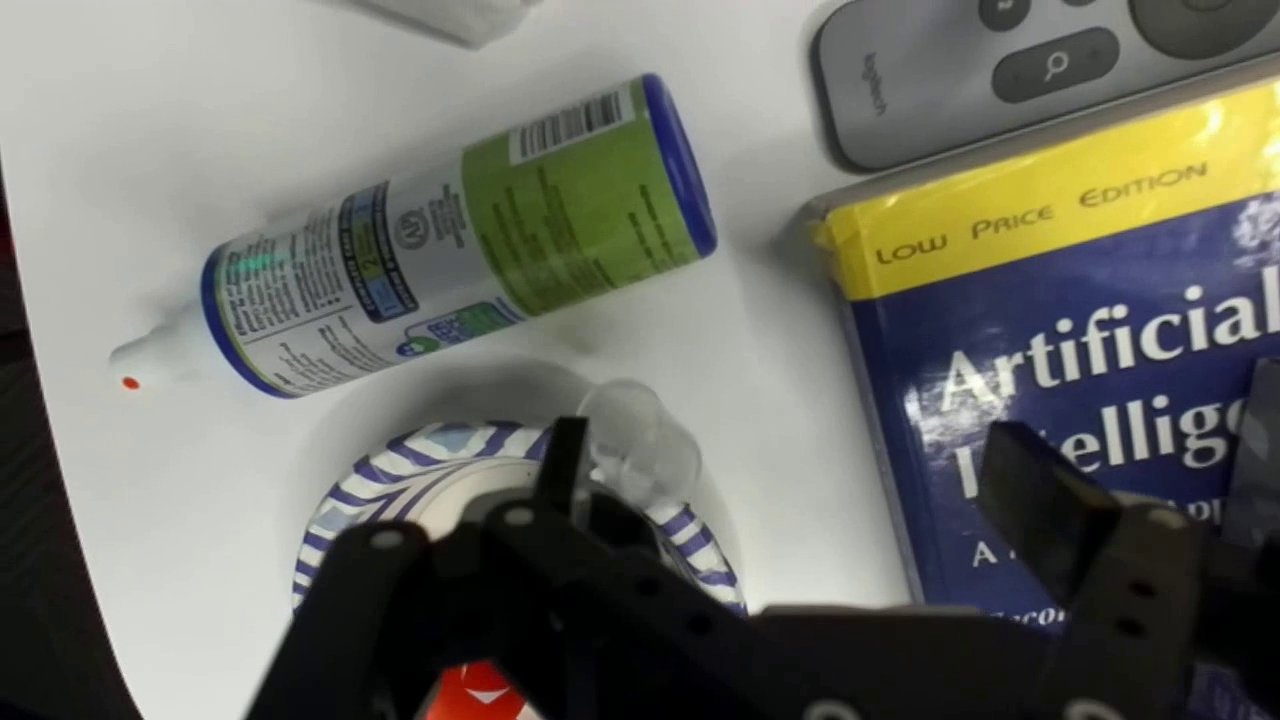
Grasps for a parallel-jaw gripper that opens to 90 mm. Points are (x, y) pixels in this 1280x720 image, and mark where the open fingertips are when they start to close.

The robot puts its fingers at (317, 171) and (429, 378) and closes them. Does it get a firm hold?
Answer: Yes

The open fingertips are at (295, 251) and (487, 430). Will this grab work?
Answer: No

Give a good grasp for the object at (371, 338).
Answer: [[342, 157], [443, 379]]

